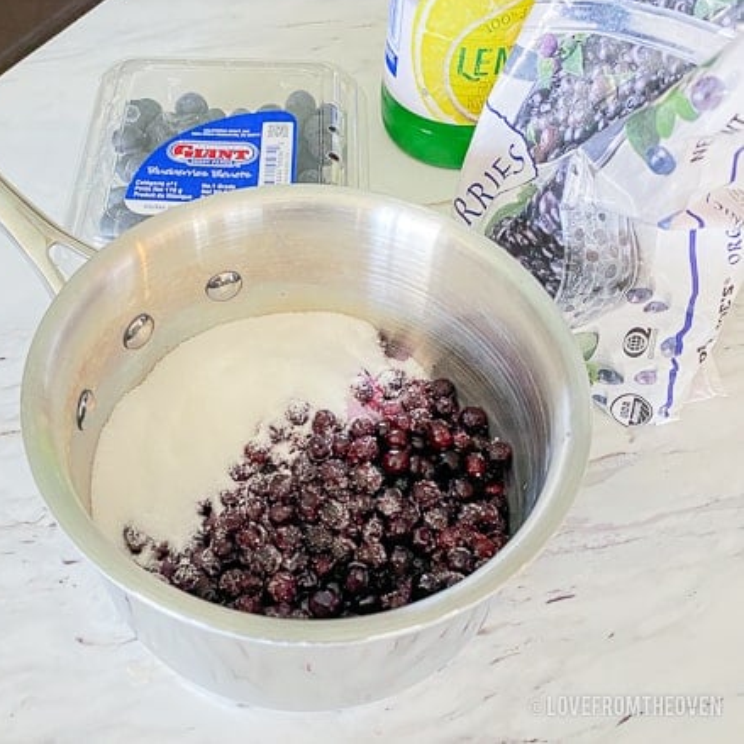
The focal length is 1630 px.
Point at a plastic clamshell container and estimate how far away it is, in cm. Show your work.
Pixel: (210, 136)
Edges: (82, 163), (356, 105)
Apparent span = √((356 - 82)² + (163 - 105)²) = 280 px
True span ≈ 10.5 cm
Distance = focal length × true span / apparent span = 1630 × 10.5 / 280 = 61.1 cm
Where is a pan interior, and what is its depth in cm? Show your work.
Pixel: (302, 275)
Edges: (38, 336), (556, 316)
Apparent span = √((556 - 38)² + (336 - 316)²) = 518 px
True span ≈ 16.0 cm
Distance = focal length × true span / apparent span = 1630 × 16.0 / 518 = 50.3 cm
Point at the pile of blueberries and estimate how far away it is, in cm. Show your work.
Pixel: (348, 509)
Edges: (161, 577), (510, 448)
Apparent span = √((510 - 161)² + (577 - 448)²) = 372 px
True span ≈ 11.0 cm
Distance = focal length × true span / apparent span = 1630 × 11.0 / 372 = 48.2 cm
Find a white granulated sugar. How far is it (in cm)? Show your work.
Pixel: (221, 410)
Edges: (92, 502), (356, 319)
Apparent span = √((356 - 92)² + (502 - 319)²) = 321 px
True span ≈ 10.2 cm
Distance = focal length × true span / apparent span = 1630 × 10.2 / 321 = 51.8 cm
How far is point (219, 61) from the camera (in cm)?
64.3
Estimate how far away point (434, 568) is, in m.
0.470
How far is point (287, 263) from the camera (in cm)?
52.4
